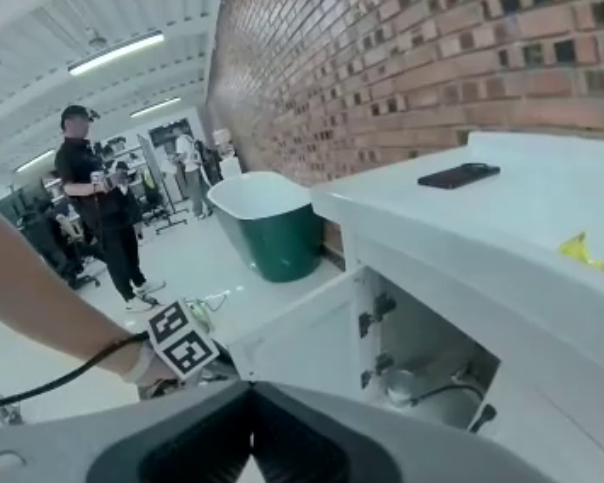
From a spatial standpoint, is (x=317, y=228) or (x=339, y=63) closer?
(x=339, y=63)

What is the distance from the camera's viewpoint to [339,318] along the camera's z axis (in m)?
0.491

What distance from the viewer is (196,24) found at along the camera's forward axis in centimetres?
284.5

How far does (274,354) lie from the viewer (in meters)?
0.447

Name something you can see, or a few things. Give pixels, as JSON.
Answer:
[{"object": "person", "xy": [92, 189]}]

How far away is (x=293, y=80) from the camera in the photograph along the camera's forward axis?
1453 mm

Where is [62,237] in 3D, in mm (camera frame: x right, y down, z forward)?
(-2693, -88, 2172)

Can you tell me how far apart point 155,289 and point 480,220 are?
2.359m

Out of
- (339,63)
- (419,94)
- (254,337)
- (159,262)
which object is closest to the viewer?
(254,337)

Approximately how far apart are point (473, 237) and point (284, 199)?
179.7 centimetres

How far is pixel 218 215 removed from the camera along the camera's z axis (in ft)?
6.746

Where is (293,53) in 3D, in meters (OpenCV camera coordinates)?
(-0.013, -1.066, 1.307)

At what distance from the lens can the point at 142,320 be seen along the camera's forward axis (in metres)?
1.639

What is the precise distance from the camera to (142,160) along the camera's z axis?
4.509 m

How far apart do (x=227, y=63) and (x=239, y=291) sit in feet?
8.831

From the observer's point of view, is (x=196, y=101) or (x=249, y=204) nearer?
(x=249, y=204)

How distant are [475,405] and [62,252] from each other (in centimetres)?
348.4

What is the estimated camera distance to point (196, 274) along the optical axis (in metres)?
2.176
